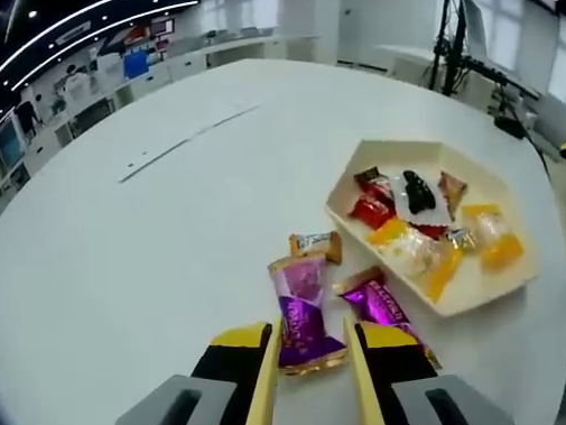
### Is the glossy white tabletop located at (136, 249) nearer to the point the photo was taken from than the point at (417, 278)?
no

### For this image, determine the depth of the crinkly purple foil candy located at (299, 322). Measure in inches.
5.0

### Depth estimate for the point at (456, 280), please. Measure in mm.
143

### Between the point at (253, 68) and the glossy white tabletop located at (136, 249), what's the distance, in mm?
770

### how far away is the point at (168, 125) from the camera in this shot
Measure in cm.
42.3

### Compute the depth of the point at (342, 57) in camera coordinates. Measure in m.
3.917

